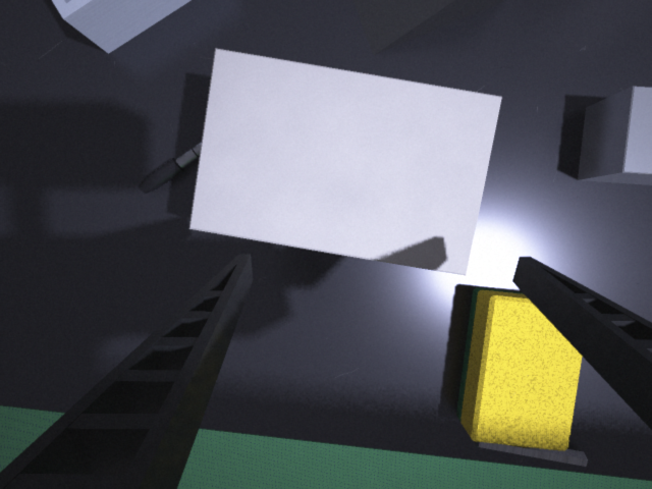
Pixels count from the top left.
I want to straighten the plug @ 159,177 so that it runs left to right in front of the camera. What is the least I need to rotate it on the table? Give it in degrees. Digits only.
34
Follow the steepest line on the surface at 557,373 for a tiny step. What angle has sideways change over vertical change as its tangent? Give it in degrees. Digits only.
90
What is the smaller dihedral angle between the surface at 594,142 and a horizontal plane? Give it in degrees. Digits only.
90
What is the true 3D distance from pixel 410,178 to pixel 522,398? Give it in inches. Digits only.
6
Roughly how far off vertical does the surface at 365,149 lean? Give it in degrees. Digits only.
90
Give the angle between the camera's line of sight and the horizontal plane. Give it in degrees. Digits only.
86
